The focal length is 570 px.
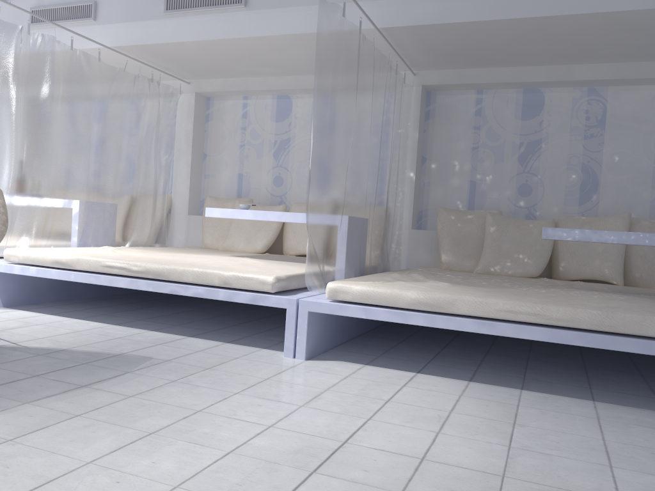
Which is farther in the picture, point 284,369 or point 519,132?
point 519,132

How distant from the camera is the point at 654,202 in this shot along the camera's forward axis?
420 cm

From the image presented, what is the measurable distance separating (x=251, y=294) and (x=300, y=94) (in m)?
2.85

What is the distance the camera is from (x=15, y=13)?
16.2 ft

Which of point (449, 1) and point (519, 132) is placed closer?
point (449, 1)

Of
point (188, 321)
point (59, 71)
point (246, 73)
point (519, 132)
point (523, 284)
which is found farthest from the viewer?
point (246, 73)

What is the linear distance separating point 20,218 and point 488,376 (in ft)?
10.5

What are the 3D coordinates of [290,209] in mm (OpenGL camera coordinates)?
(-326, 320, -5026)

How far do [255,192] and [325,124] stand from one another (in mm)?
2562

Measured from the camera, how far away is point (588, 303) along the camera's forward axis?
8.29 feet

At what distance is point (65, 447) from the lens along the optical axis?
1.58 m

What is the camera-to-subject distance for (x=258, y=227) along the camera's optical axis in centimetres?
495

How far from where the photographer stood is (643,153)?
13.9 ft

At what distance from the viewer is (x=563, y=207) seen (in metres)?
4.43

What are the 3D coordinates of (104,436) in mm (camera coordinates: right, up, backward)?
(-659, -565, -1678)

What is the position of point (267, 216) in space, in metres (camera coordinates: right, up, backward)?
(-0.40, 0.19, -3.79)

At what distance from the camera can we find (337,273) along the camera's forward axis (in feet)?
11.0

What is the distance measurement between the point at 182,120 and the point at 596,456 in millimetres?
4730

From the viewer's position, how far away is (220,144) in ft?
18.3

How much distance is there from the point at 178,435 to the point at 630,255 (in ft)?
11.2

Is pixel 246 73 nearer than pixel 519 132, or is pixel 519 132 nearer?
pixel 519 132

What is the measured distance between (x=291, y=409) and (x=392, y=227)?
8.26ft

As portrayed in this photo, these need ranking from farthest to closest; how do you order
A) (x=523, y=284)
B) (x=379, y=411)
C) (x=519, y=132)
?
1. (x=519, y=132)
2. (x=523, y=284)
3. (x=379, y=411)
